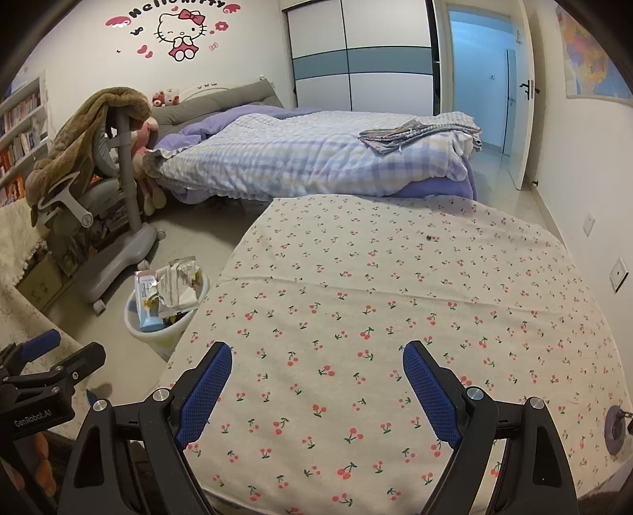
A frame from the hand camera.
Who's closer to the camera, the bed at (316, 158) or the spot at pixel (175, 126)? bed at (316, 158)
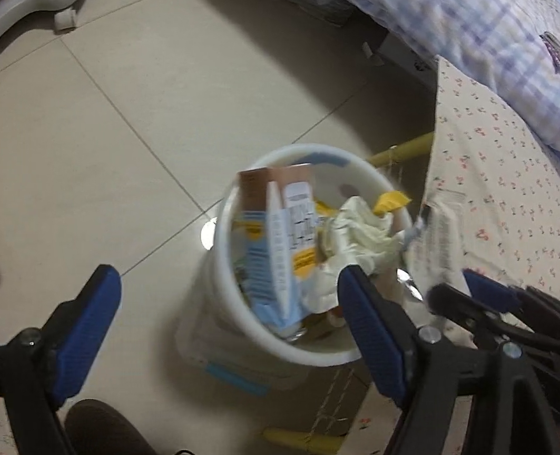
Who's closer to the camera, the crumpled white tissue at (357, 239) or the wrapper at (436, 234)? wrapper
